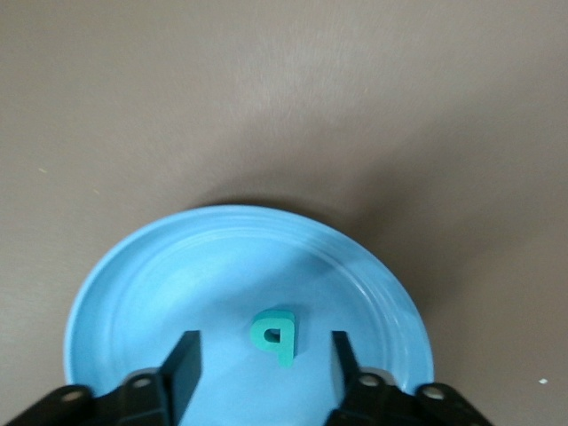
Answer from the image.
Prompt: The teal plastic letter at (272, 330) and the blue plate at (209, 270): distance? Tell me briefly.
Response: About 0.049 m.

